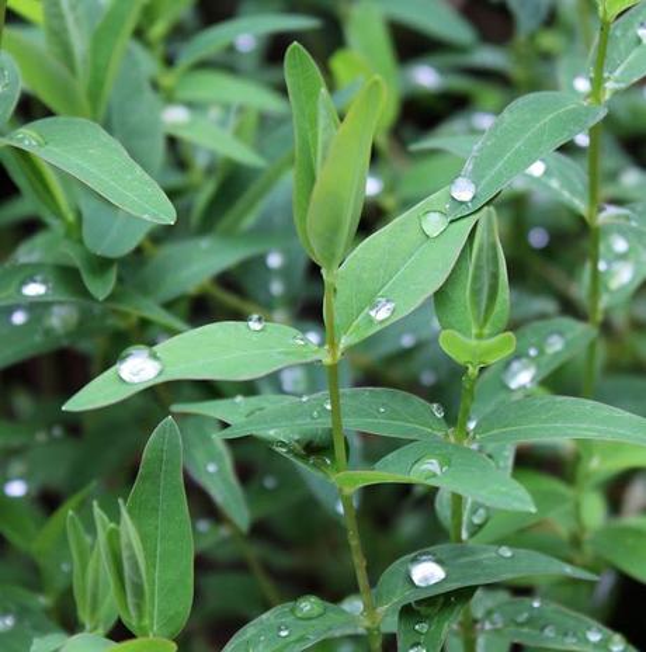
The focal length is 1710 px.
Q1. I'd like the distance from the camera to the green plant stem at (594, 211).
A1. Depth: 32.8 centimeters.

Q2. In three-dimensional space, how far apart are the green plant stem at (594, 211) and the small water bead at (138, 364)?
A2. Approximately 10.3 centimeters.

